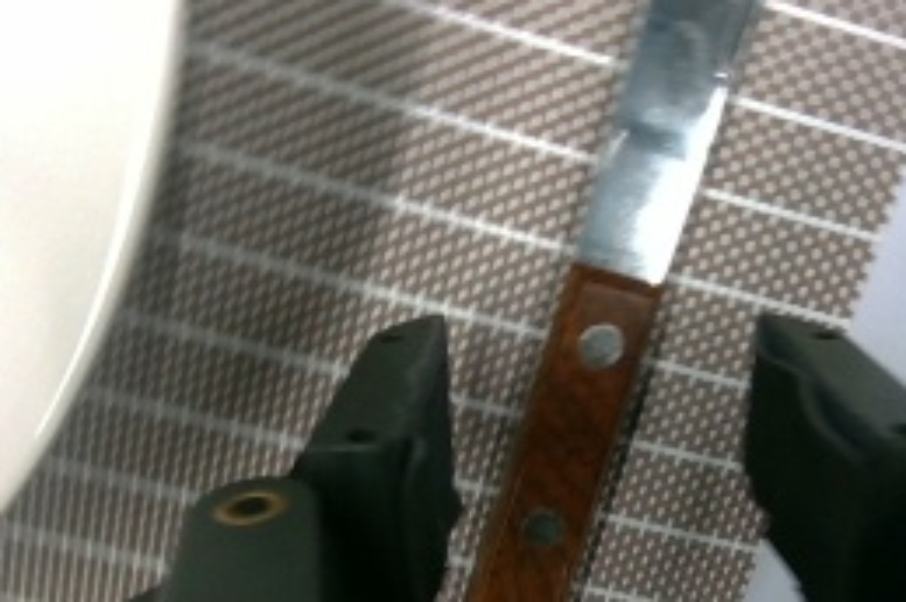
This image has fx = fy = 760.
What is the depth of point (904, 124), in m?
0.104
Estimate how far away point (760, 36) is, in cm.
9.9
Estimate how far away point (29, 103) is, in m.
0.078
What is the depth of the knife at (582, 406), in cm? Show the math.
Actual size ≈ 1.6 cm
Endpoints: (533, 391), (633, 423)
Size in the image = √((633 - 533)² + (423 - 391)²) = 105 px
Depth = focal length × actual size / size in the image = 760 × 1.6 / 105 = 11.6 cm
